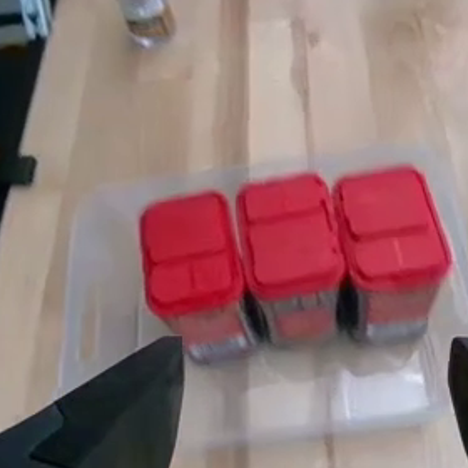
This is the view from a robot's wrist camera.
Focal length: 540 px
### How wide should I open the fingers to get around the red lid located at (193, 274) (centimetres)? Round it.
5 cm

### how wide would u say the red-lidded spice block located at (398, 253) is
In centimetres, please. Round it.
5 cm

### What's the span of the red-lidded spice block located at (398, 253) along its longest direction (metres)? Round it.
0.09 m

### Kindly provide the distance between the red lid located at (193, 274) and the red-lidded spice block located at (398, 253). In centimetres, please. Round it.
10 cm

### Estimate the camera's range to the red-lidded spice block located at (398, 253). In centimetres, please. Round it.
25 cm

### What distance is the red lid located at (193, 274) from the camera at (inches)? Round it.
10 in

